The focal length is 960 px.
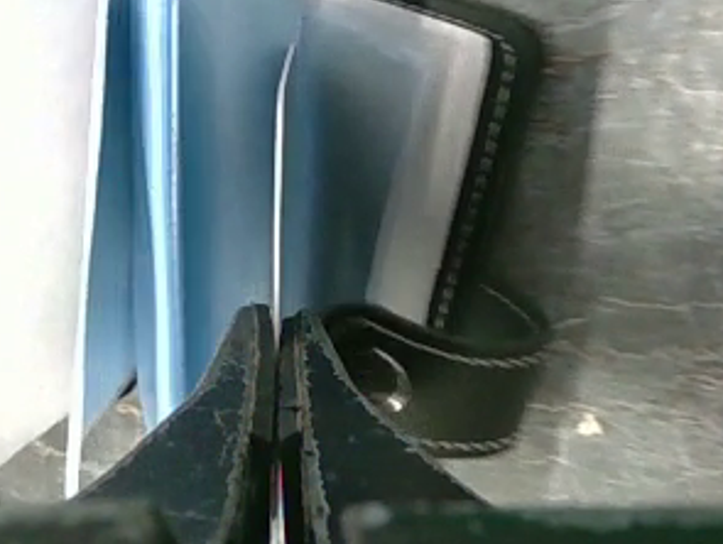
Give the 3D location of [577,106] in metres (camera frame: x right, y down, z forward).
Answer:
(0.033, -0.025, 0.149)

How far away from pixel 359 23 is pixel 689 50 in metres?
0.054

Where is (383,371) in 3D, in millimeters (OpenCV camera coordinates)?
(3, 16, 158)

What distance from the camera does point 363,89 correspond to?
0.159 meters

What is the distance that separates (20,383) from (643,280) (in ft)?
0.398

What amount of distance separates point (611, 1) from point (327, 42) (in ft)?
0.154

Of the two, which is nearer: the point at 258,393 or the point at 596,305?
the point at 258,393

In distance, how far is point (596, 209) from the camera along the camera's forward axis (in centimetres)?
15.0

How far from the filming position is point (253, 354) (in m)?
0.123

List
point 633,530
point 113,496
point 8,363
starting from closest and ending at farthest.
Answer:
point 633,530, point 113,496, point 8,363

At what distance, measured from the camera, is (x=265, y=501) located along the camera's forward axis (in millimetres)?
83

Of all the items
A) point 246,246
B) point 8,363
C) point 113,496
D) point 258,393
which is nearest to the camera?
point 113,496

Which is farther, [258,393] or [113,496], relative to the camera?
[258,393]

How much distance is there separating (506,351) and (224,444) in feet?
0.248

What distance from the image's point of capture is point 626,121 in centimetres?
14.4

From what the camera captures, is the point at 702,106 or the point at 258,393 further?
the point at 702,106

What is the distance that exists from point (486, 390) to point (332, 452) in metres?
0.070

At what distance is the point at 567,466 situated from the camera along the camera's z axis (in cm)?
16.5

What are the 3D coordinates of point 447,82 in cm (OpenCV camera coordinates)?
(1.4, -3.1, 15.6)

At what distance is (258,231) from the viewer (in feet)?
0.536

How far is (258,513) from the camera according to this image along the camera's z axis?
0.257ft

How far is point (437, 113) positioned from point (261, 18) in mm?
34

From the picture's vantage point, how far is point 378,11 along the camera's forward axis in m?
0.162
